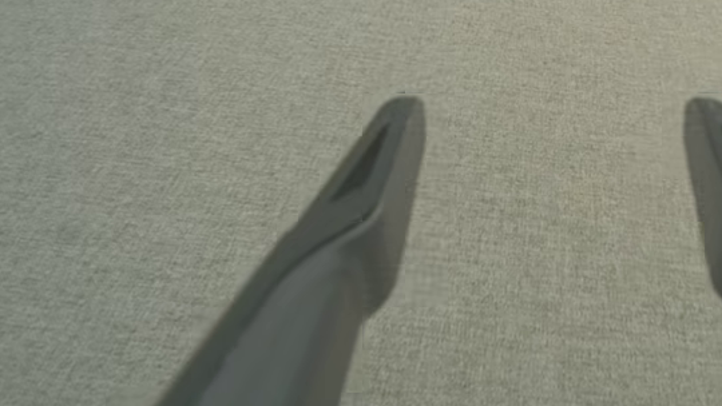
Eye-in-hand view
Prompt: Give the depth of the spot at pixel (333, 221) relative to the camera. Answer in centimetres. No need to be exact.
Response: Roughly 8 cm.

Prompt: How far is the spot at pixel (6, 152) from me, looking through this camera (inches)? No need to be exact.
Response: Roughly 11 in.

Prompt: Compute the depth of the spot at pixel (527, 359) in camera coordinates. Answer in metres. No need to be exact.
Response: Roughly 0.19 m.

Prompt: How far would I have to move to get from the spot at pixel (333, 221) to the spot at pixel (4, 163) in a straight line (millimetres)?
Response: Roughly 220 mm.

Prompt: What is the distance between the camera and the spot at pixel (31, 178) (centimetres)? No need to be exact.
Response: Roughly 26 cm.

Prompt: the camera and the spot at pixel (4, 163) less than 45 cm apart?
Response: Yep.

